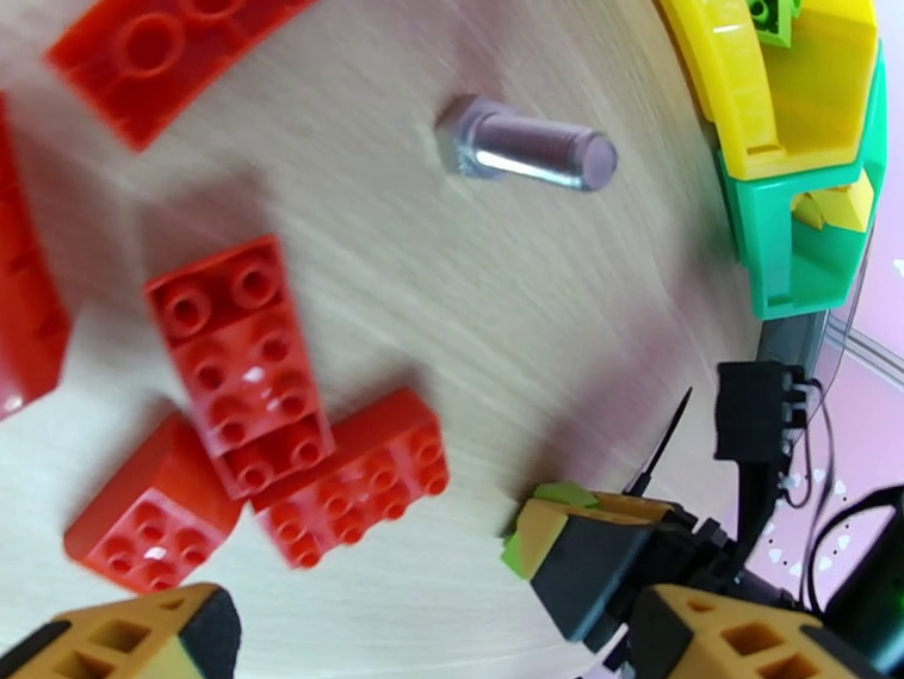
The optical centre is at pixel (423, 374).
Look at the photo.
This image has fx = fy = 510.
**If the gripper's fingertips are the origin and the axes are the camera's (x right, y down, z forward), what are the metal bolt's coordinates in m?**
(0.012, -0.108, 0.030)

